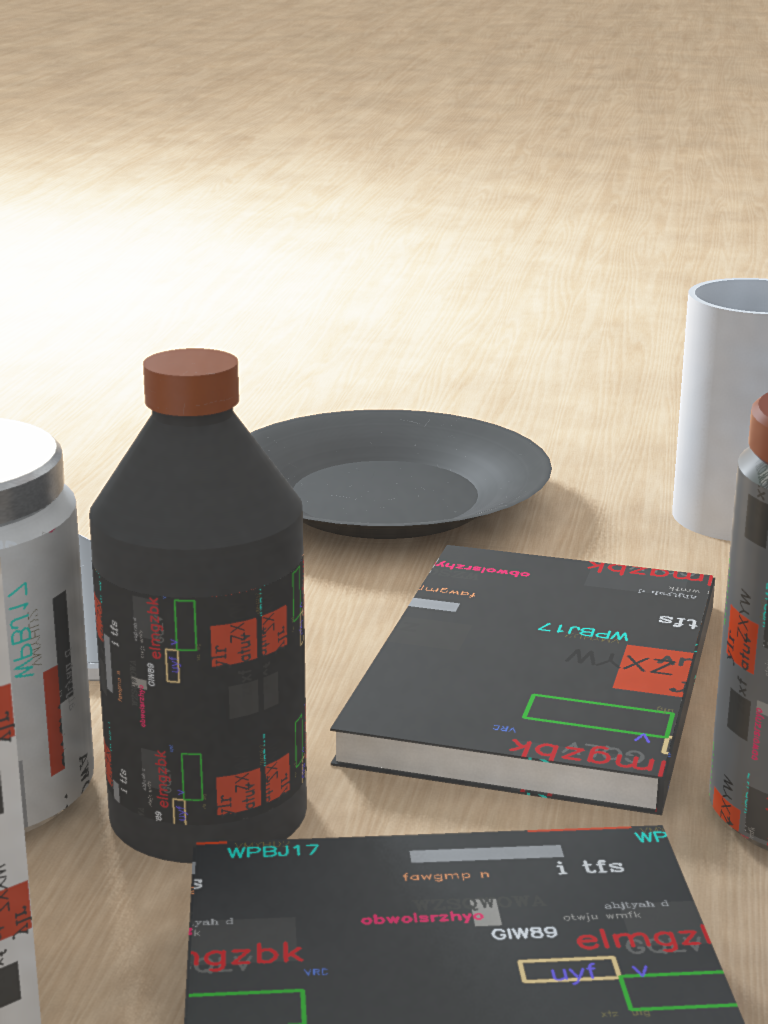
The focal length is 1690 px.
Question: Distance from camera: which is greater, the plate at x=401, y=470 or the bottle at x=199, y=622?
Answer: the plate

Question: Roughly how much farther back than the book at x=534, y=679 is the spot at x=655, y=546?
Answer: approximately 16.0 centimetres

Question: I want to know how far the spot at x=536, y=858 is from the camera.
Answer: approximately 51.5 centimetres

